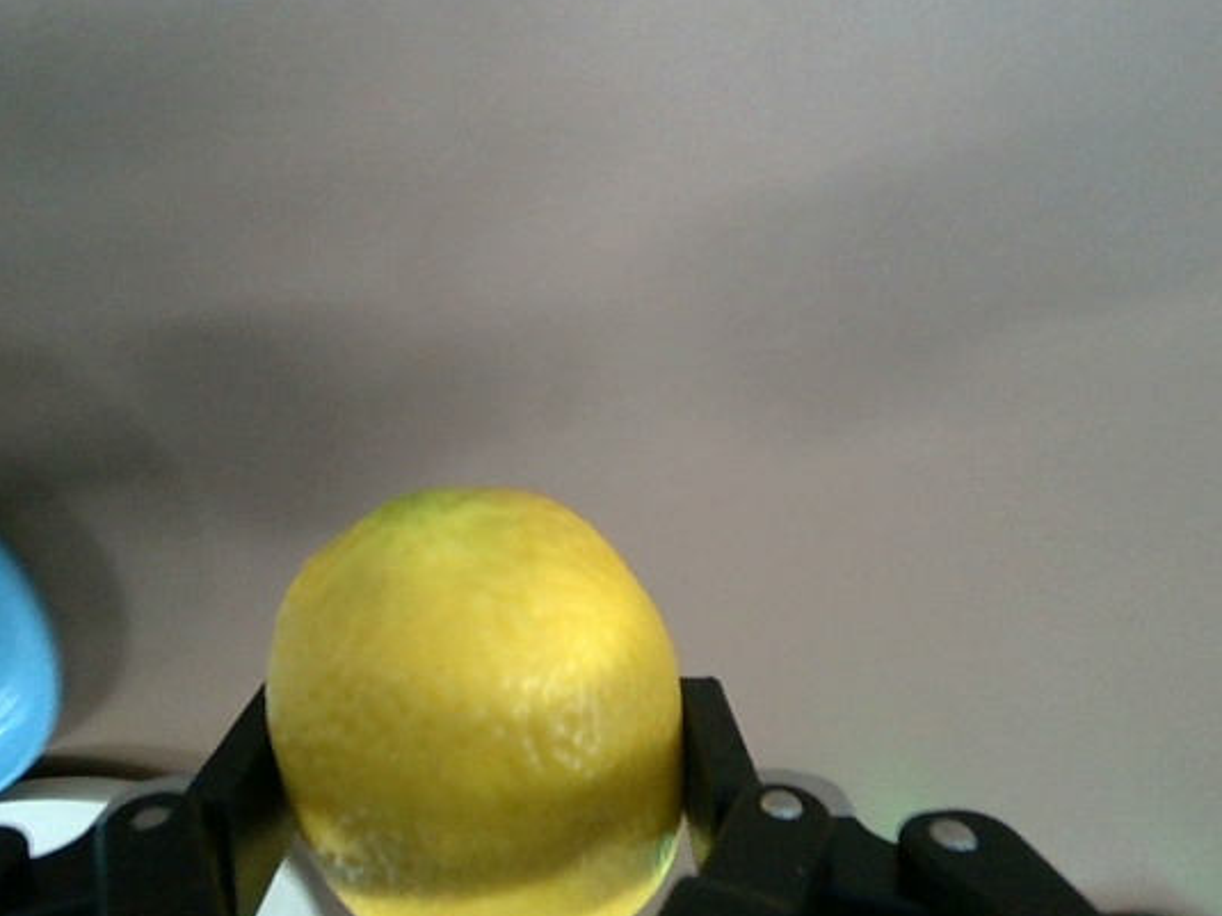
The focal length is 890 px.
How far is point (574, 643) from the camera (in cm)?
12.8
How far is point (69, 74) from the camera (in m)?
0.226
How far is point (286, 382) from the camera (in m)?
0.279
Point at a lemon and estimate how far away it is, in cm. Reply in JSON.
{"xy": [478, 709], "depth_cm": 12.0}
